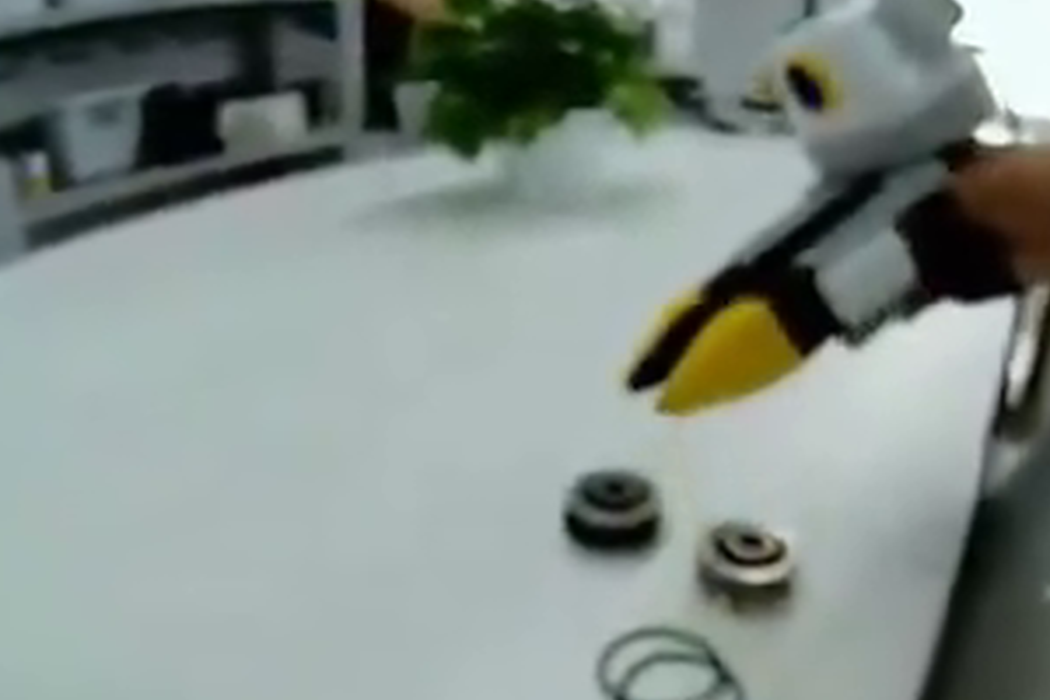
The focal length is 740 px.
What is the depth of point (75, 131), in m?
1.78
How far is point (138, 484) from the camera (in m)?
0.35
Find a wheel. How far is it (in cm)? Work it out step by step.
Location: (610, 512)
Edge pixels: (565, 511), (659, 511)
Apparent size = 659 - 565 = 94 px
Actual size ≈ 4.0 cm
Distance = focal length · actual size / apparent size = 740 · 4.0 / 94 = 31.5 cm
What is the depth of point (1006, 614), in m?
0.28
